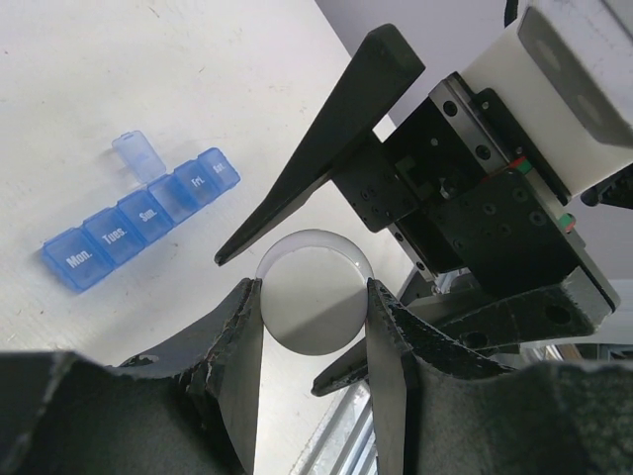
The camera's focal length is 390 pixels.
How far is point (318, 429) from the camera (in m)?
0.365
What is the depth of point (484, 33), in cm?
54.1
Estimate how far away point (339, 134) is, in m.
0.150
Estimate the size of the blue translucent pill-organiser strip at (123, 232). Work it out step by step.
Real size ~ 16.7 cm
Endpoints: (54, 272), (234, 169)
Size in the image = sqrt((234 - 54)**2 + (272 - 169)**2) = 207 px
